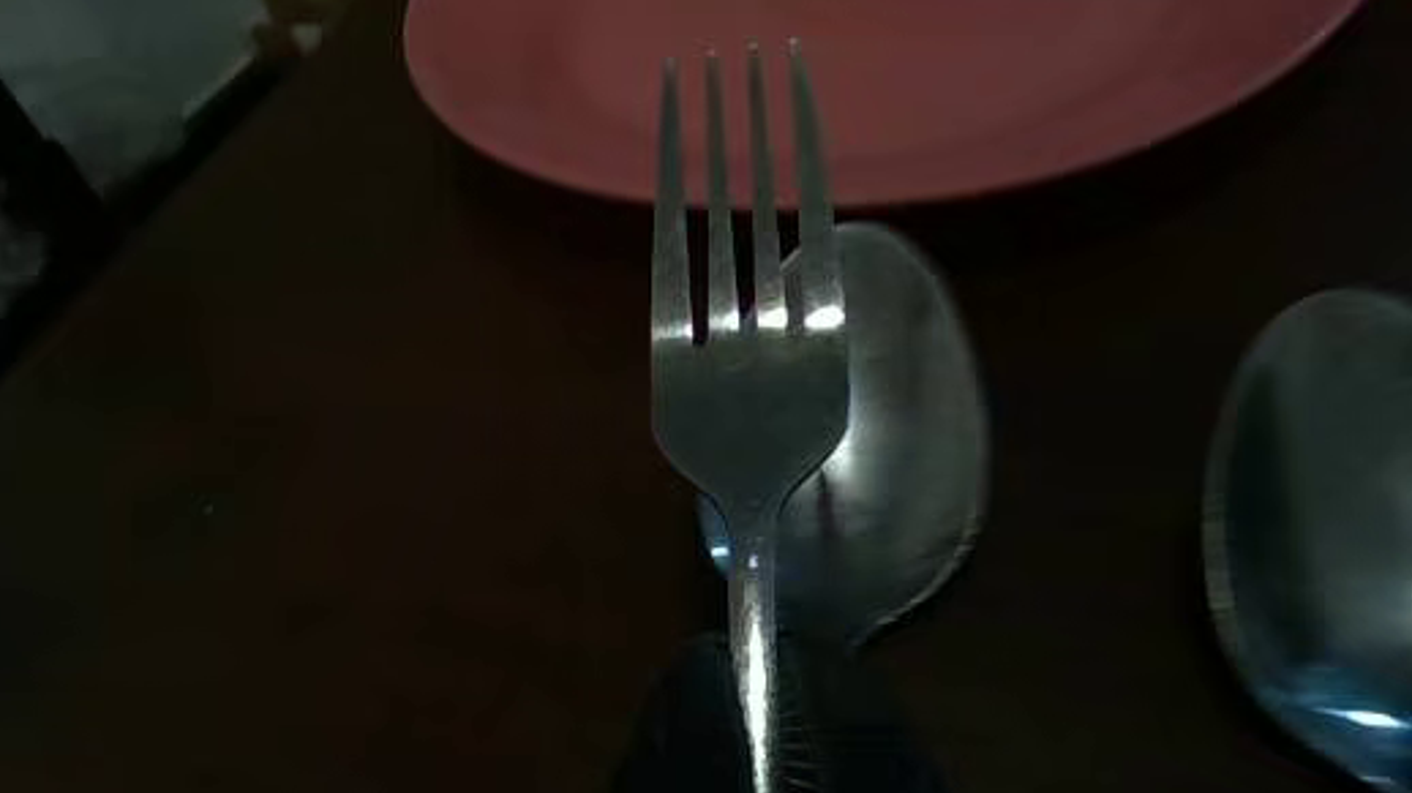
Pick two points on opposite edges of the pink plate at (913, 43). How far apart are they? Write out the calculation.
Actual size ≈ 17.7 cm
Endpoints: (404, 43), (1317, 43)
Apparent size = 1317 - 404 = 913 px
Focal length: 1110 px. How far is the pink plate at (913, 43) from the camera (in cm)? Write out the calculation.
Distance = focal length * actual size / apparent size = 1110 * 17.7 / 913 = 21.5 cm
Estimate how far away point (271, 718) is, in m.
0.15
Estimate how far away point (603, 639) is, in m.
0.15
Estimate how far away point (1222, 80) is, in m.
0.17
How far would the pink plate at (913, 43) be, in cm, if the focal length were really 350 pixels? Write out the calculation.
Distance = focal length * actual size / apparent size = 350 * 17.7 / 913 = 6.8 cm
